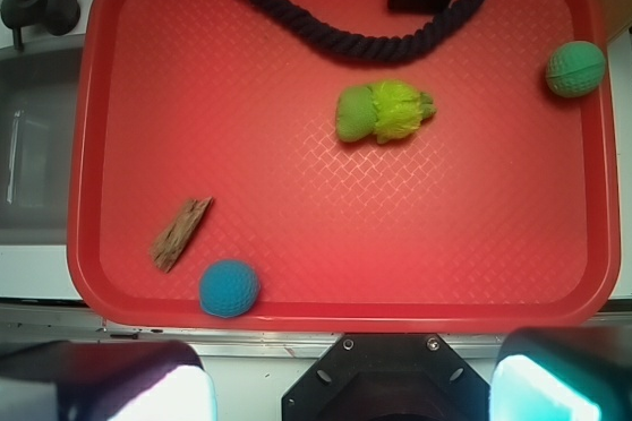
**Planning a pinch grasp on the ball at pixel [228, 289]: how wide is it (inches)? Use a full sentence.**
A grasp on the ball at pixel [228, 289] requires a jaw opening of about 1.6 in.

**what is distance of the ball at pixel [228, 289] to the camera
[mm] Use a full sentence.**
The depth of the ball at pixel [228, 289] is 254 mm.

